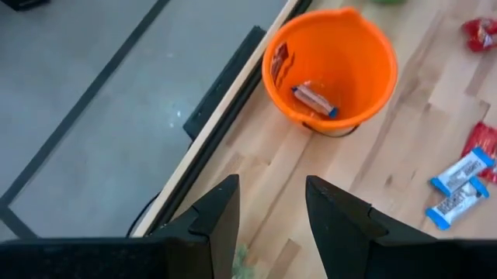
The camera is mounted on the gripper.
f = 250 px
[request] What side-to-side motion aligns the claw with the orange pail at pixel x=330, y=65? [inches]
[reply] Right 4.7 in
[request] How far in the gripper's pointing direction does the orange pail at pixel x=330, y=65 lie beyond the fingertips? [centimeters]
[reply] 33.5 cm
